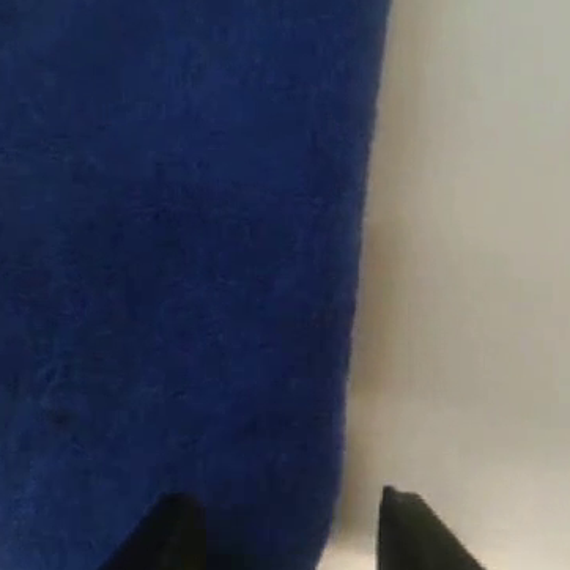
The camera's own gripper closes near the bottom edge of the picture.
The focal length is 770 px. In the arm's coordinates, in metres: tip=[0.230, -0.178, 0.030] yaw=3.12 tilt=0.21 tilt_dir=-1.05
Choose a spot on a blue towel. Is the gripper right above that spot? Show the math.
Blue towel: pixel (70, 221)
Going straight down, the gripper lands at: (292, 537)
Error right in the image: about -0.035 m
Error up in the image: about 0.050 m
Image right, in the arm's axes = (cos(yaw), sin(yaw)) = (cos(3.12), sin(3.12)) = (-1.000, 0.022)
Image up, in the arm's axes = (-sin(yaw), cos(yaw)) = (-0.022, -1.000)
Move = error right * image right + error up * image up = -0.035 * (-1.000, 0.022) + 0.050 * (-0.022, -1.000) = (0.034, -0.051) m
Target = tip + move = (0.230, -0.178) + (0.034, -0.051) = (0.264, -0.229) m
Distance to move = sqrt(0.034^2 + (-0.051)^2) = 0.061 m
Lined up (within 0.02 m)? 0.061 >= 0.02, so no
